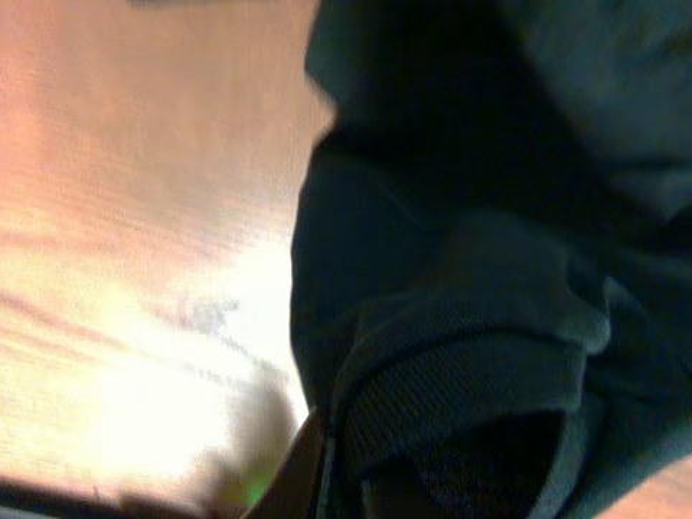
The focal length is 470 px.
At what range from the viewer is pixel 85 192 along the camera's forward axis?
0.999 ft

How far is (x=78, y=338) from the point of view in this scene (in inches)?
12.82

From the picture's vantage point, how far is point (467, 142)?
0.940 ft

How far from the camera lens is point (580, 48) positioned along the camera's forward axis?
0.27 metres

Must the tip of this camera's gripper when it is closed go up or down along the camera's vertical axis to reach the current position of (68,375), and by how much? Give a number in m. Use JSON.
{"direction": "down", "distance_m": 0.050}

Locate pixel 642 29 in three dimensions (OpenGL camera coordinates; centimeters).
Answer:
(16.6, 12.9, -26.4)

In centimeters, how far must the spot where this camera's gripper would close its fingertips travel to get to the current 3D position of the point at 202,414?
27.3

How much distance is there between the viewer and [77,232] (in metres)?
0.31

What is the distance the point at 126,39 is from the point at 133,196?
97 mm

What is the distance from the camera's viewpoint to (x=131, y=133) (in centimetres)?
29.6

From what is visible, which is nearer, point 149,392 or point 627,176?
point 627,176

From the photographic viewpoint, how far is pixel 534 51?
0.27 meters

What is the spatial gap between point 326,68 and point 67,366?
274 millimetres

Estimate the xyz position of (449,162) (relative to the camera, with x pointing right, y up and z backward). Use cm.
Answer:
(6.2, 5.9, -28.6)

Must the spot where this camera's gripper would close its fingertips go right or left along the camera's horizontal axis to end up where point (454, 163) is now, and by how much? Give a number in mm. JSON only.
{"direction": "right", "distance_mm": 69}

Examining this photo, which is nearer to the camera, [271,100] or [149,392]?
[271,100]

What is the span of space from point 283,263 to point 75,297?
148mm

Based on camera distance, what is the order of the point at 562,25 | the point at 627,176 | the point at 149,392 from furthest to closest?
1. the point at 149,392
2. the point at 627,176
3. the point at 562,25

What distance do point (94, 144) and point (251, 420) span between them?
21.6cm

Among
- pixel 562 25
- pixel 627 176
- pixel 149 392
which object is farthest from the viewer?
pixel 149 392

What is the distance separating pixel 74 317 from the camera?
1.059 ft

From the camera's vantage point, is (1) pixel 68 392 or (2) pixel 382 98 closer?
(2) pixel 382 98

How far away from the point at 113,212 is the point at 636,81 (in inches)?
13.05

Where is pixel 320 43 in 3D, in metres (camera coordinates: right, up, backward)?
(-0.016, 0.131, -0.283)

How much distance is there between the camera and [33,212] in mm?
308

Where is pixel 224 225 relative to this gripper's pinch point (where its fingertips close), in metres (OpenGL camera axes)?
(-0.078, 0.056, -0.213)

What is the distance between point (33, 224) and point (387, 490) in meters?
0.33
